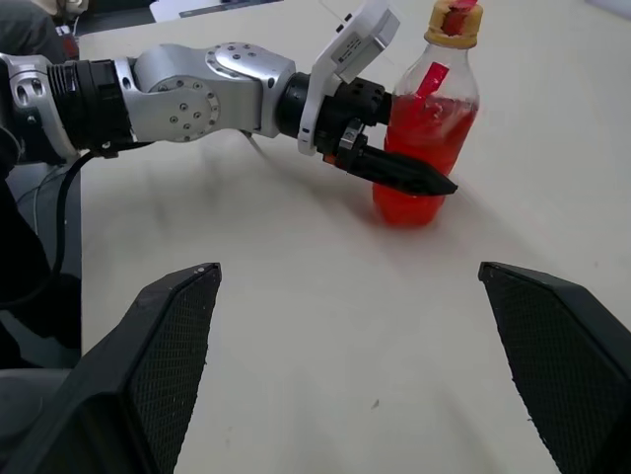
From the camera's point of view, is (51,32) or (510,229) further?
(51,32)

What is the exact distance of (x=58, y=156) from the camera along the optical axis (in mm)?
273

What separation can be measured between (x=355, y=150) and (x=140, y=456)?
23.9 centimetres

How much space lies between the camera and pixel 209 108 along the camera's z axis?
10.90 inches

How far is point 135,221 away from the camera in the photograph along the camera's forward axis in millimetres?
330

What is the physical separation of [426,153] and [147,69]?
0.644 ft

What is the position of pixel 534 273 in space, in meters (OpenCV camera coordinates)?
(0.051, 0.009, 0.089)

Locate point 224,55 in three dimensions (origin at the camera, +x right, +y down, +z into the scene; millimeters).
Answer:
(-62, -129, 280)

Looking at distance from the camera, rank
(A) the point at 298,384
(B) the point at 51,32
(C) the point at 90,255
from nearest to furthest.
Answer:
(A) the point at 298,384, (C) the point at 90,255, (B) the point at 51,32

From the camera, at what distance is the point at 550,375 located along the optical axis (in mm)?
75

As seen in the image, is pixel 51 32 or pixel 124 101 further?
pixel 51 32

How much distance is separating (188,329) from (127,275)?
24.5 centimetres

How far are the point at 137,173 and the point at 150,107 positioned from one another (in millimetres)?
119

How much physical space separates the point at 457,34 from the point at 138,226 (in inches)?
10.77

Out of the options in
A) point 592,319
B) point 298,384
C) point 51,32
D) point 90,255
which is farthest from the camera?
point 51,32

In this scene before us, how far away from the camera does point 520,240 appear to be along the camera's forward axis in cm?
30.3

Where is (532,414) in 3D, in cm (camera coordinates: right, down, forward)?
(4.6, 3.7, 8.1)

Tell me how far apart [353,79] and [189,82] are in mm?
110

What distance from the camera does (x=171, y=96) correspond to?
0.263 metres

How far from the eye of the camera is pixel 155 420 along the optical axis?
0.210 ft

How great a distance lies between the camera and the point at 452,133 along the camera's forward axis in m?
0.252

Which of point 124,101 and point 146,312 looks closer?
point 146,312

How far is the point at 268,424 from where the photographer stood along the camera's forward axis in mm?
218
